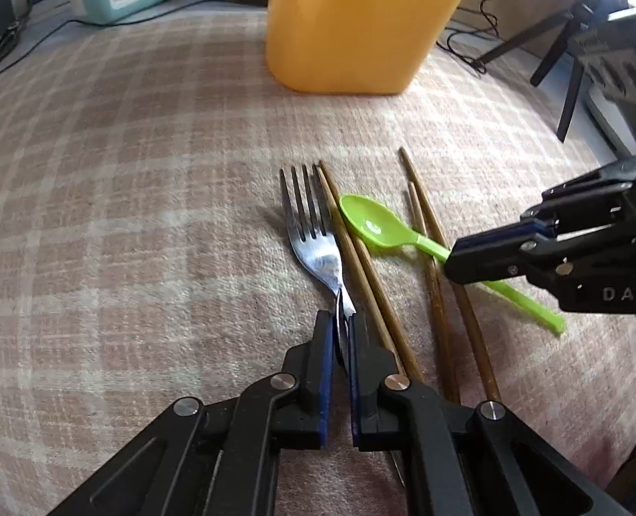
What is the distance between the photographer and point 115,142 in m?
0.158

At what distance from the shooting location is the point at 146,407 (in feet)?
0.354

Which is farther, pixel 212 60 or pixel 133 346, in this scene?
pixel 212 60

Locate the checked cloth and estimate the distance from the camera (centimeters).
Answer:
[114, 228], 13.8 centimeters

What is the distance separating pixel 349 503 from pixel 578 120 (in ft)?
1.916

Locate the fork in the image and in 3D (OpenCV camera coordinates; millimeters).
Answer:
(312, 233), at (-3, -13, 156)

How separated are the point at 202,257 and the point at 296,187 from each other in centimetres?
6.3

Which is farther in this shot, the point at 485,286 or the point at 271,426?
the point at 485,286

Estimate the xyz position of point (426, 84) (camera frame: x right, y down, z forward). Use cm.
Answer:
(10.1, -16.4, 24.7)

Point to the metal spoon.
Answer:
[340,308]

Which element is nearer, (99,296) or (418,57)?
(99,296)

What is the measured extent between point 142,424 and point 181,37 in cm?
30.6

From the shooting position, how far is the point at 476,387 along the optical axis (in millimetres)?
137

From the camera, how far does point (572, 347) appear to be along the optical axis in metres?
0.157

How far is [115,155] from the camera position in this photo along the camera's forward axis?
15.5 cm

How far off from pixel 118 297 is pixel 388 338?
12.9cm

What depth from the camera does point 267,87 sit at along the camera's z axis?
7.94 inches

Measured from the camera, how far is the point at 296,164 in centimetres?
17.5

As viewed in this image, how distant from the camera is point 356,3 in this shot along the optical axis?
0.442 feet

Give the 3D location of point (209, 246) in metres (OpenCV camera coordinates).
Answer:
(-0.053, -0.005, 0.144)
